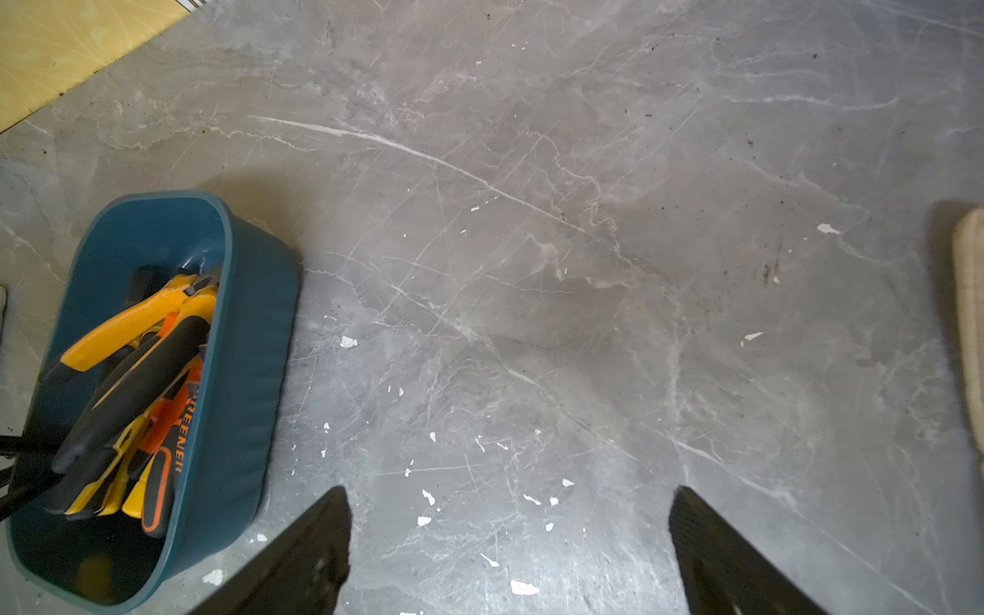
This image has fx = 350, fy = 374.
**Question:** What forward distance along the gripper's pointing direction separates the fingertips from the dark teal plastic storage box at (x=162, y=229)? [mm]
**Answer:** 219 millimeters

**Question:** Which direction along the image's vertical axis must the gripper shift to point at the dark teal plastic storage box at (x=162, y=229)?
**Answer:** Up

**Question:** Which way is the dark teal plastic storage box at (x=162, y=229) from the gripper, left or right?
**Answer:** Left

